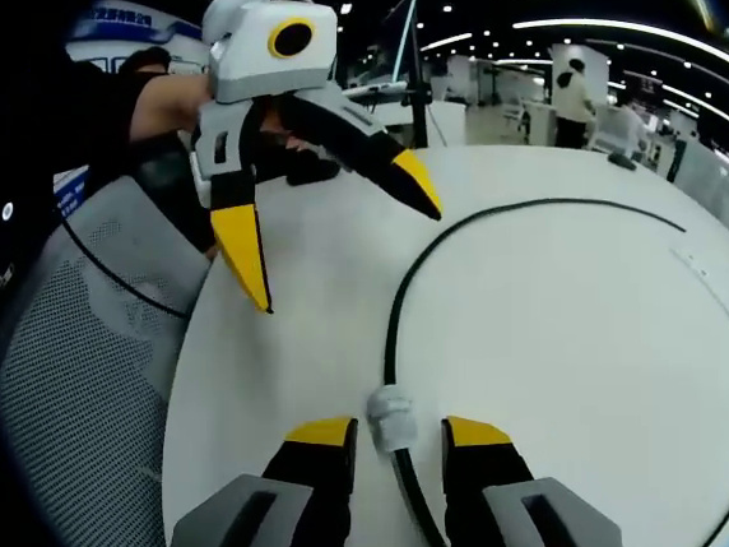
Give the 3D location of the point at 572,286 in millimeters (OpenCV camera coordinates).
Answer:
(168, 8, 172)

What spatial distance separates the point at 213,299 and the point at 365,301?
152 mm

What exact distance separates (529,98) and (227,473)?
576.1cm

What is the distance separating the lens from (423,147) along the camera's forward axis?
2.199 feet

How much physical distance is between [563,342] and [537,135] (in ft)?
13.76

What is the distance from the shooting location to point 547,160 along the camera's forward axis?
17.37 inches

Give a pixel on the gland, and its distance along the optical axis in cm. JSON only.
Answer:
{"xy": [391, 418], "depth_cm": 11.5}

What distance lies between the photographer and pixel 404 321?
0.582 ft

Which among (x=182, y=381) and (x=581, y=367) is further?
(x=182, y=381)

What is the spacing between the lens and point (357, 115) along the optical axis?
0.16 meters

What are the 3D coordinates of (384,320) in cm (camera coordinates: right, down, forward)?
(1.3, 3.2, 18.1)

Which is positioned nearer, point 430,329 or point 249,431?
point 249,431

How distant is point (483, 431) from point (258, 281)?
0.389ft

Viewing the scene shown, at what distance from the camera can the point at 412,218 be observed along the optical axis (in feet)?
0.94

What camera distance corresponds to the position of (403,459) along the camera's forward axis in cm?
10.3

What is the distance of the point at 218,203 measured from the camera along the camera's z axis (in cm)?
11.9

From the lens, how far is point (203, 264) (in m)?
0.29

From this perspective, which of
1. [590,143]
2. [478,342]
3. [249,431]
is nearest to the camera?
[249,431]
